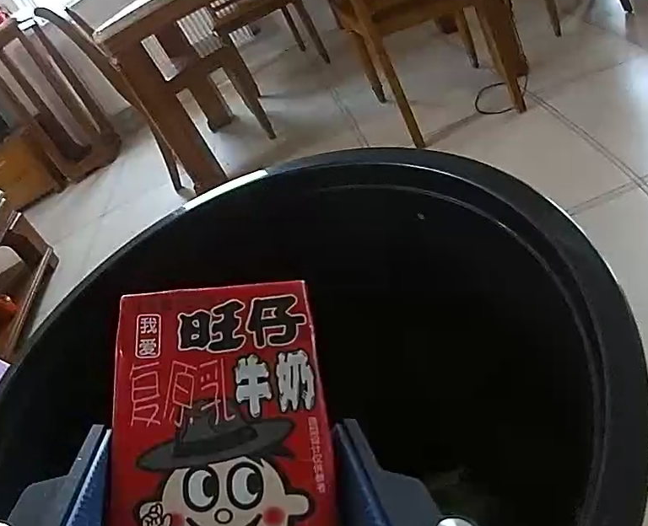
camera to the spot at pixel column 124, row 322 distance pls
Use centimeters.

11.5 centimeters

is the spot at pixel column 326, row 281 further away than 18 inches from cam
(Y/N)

N

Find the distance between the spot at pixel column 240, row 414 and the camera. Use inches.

4.1 inches

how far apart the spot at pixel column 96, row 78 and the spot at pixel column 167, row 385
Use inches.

131.6 inches

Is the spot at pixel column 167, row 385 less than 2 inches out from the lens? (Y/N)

N

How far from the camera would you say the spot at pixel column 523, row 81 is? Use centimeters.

167.1 centimeters

